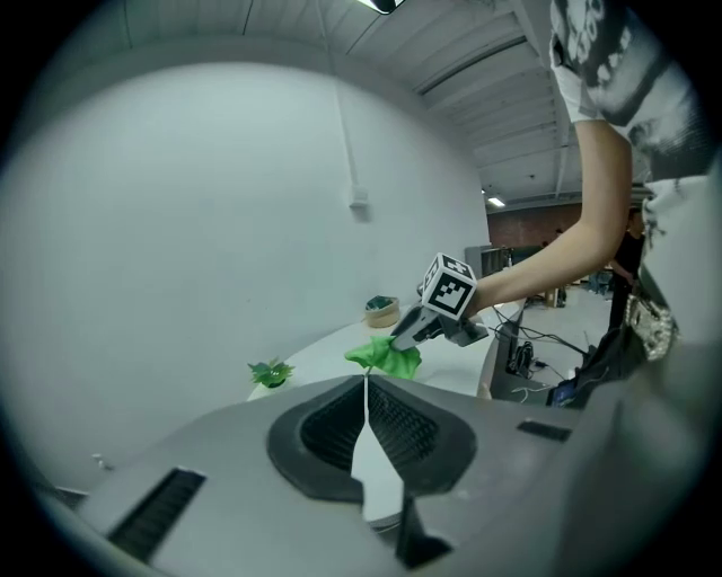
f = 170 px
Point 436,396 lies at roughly 0.07 metres from the camera.
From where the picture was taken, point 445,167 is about 1.19 metres away.
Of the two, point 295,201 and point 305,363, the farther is point 295,201.
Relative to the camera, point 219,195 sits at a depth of 0.45 metres.
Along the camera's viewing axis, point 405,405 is 0.07 metres out.
